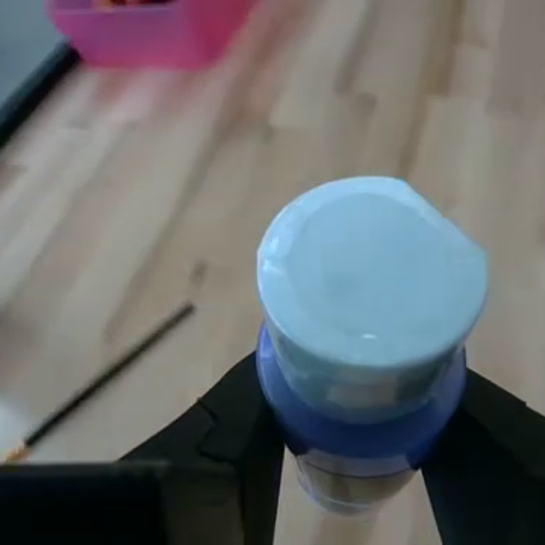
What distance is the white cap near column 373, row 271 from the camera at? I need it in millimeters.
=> Maybe 55 mm.
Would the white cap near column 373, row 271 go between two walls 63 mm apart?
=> yes
